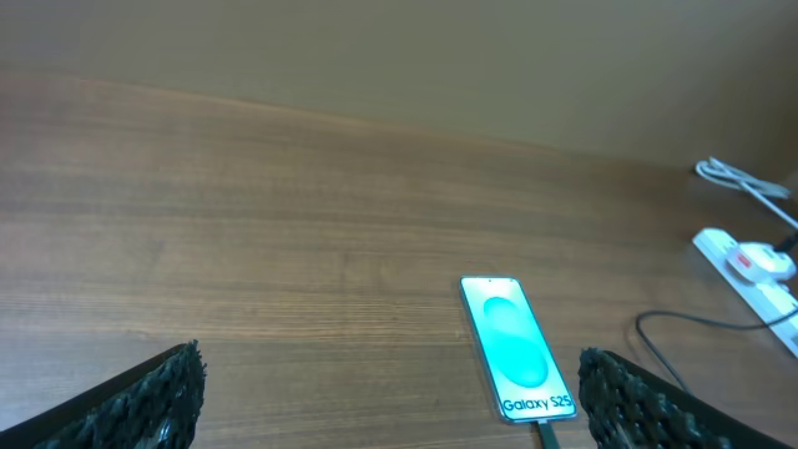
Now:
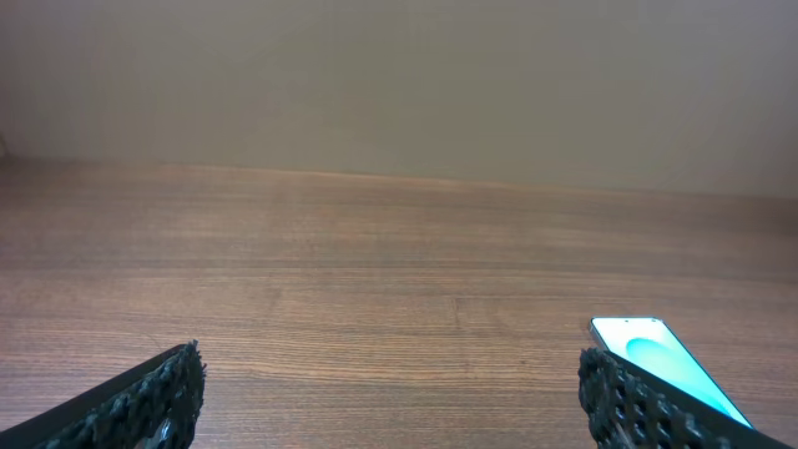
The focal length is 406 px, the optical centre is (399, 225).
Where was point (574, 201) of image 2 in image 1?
[471, 153]
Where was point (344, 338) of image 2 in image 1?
[229, 296]
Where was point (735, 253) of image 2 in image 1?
[592, 216]
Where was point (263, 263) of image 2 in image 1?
[145, 210]
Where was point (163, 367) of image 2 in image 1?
on the gripper
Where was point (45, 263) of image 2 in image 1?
out of view
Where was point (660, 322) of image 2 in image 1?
[516, 282]
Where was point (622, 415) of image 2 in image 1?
on the gripper
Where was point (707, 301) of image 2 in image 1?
[559, 261]
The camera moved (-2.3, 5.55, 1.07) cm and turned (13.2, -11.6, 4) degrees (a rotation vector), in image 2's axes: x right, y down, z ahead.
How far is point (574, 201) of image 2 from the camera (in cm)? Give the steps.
Match in image 1: (471, 153)
Lens distortion: small
With the camera's turn undone = (471, 153) rotated by (-13.2, 11.6, -4) degrees = (556, 238)
Disparity in y = 238 − 201 = 37 px
Pixels from centre = 238 − 225 = 13 px
Depth = (focal length × move down − pixels from centre × move ahead) ÷ disparity = (406 × 5.55 − 13 × 1.07) ÷ 37 = (2253.3 − 13.91) ÷ 37 = 2239.39 ÷ 37 = 60.5 cm
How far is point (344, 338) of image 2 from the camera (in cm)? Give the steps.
Match in image 1: (229, 296)
Lens distortion: small
With the camera's turn undone = (229, 296) rotated by (-13.2, 11.6, -4) degrees = (320, 400)
Disparity in y = 400 − 338 = 62 px
Pixels from centre = 400 − 225 = 175 px
Depth = (focal length × move down − pixels from centre × move ahead) ÷ disparity = (406 × 5.55 − 175 × 1.07) ÷ 62 = (2253.3 − 187.25) ÷ 62 = 2066.05 ÷ 62 = 33.3 cm
